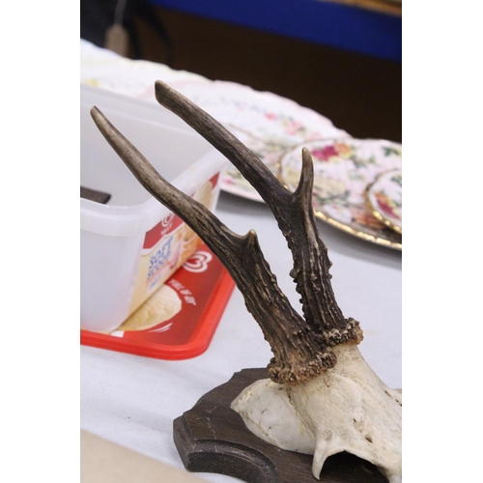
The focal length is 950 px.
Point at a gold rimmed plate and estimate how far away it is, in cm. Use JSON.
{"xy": [347, 183], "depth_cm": 90.4}
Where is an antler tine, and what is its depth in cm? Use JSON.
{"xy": [240, 266], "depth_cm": 54.2}
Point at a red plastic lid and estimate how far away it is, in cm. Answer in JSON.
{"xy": [188, 322], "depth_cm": 70.9}
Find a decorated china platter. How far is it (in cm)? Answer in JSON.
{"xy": [221, 103], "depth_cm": 105.1}
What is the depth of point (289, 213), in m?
0.551
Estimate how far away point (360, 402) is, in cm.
55.2
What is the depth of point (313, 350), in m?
0.551
